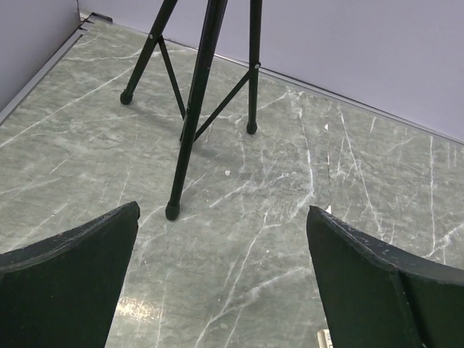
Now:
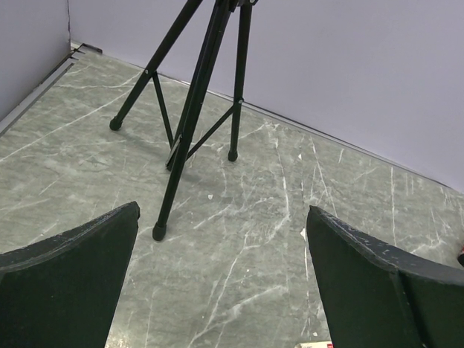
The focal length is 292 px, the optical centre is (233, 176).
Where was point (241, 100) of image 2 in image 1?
[257, 66]
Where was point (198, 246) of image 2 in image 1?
[214, 226]
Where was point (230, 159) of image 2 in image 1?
[248, 132]
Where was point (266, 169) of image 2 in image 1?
[289, 142]
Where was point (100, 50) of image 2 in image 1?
[110, 19]
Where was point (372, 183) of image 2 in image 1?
[408, 154]
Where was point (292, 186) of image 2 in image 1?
[317, 159]
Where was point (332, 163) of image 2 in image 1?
[363, 133]
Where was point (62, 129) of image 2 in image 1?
[71, 104]
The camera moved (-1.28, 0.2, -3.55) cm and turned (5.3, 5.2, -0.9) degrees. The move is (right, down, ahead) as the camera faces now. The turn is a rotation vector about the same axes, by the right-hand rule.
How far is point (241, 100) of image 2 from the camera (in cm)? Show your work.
In image 1: (257, 66)
Lens distortion: small
With the camera's turn undone = (257, 66) rotated by (-5.3, -5.2, 0.9) degrees = (232, 96)
Shift in x = 232 − 241 = -9 px, too small to triangulate
Estimated depth ≈ 42.4 cm
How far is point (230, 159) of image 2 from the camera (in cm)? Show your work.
In image 1: (248, 132)
Lens distortion: small
With the camera's turn undone = (248, 132) rotated by (-5.3, -5.2, 0.9) degrees = (222, 159)
Shift in x = 222 − 230 = -8 px, too small to triangulate
Estimated depth ≈ 55.8 cm
